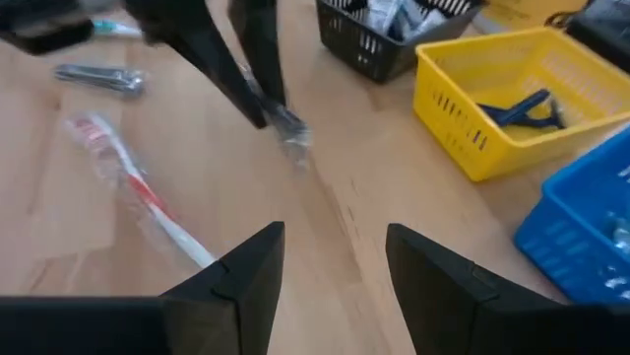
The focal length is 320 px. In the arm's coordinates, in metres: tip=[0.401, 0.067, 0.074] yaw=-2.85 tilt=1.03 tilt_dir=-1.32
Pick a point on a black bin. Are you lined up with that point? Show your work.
Black bin: at (379, 55)
Where the gripper would land if it went straight down: (321, 310)
Offset right in the picture: about 0.051 m
Offset up in the picture: about 0.205 m
Picture right, in the arm's axes = (cos(yaw), sin(yaw)) = (cos(-2.85), sin(-2.85)) = (-0.958, -0.287)
Picture up, in the arm's axes = (-sin(yaw), cos(yaw)) = (0.287, -0.958)
Move = offset right * picture right + offset up * picture up = 0.051 * (-0.958, -0.287) + 0.205 * (0.287, -0.958) = (0.010, -0.211) m
Target = tip + move = (0.401, 0.067) + (0.010, -0.211) = (0.411, -0.144) m
Length of the move = sqrt(0.010^2 + (-0.211)^2) = 0.211 m
Lined up (within 0.02 m)? 0.211 >= 0.02, so no
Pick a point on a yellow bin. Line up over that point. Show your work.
Yellow bin: at (486, 69)
Where the gripper would land if it went straight down: (321, 310)
Offset right in the picture: about 0.153 m
Offset up in the picture: about 0.206 m
Picture right, in the arm's axes = (cos(yaw), sin(yaw)) = (cos(-2.85), sin(-2.85)) = (-0.958, -0.287)
Picture up, in the arm's axes = (-sin(yaw), cos(yaw)) = (0.287, -0.958)
Move = offset right * picture right + offset up * picture up = 0.153 * (-0.958, -0.287) + 0.206 * (0.287, -0.958) = (-0.087, -0.241) m
Target = tip + move = (0.401, 0.067) + (-0.087, -0.241) = (0.314, -0.174) m
Length of the move = sqrt((-0.087)^2 + (-0.241)^2) = 0.256 m
Lined up before the move (within 0.02 m)? 0.256 >= 0.02, so no
